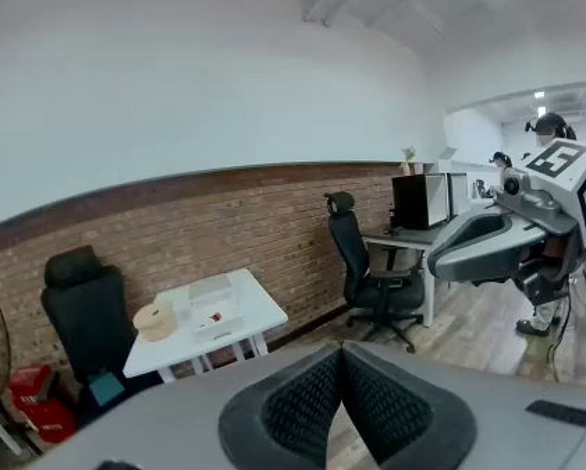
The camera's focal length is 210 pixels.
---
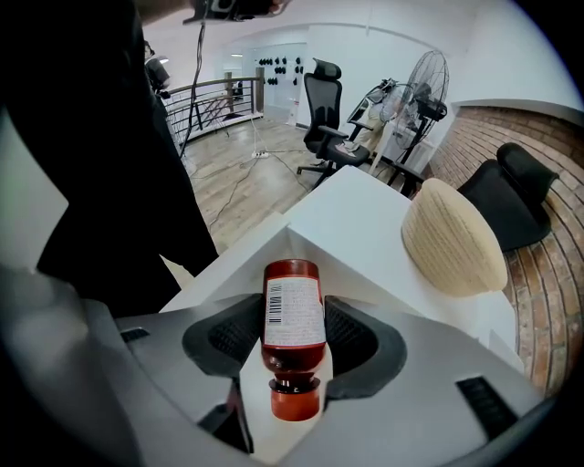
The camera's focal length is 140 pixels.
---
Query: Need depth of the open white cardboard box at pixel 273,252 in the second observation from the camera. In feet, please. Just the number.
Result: 0.4
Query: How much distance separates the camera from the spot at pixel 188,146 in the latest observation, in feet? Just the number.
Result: 6.3
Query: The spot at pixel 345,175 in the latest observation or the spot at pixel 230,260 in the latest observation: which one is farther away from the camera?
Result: spot at pixel 345,175 in the latest observation
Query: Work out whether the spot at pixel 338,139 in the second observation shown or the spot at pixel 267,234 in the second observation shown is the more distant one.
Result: spot at pixel 338,139 in the second observation shown
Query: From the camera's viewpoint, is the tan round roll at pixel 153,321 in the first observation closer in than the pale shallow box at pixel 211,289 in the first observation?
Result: yep
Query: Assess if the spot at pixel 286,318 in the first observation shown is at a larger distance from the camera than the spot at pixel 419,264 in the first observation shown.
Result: nope
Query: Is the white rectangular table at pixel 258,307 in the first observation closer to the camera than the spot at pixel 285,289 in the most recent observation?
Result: nope
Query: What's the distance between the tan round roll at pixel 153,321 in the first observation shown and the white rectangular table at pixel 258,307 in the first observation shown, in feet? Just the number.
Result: 1.4
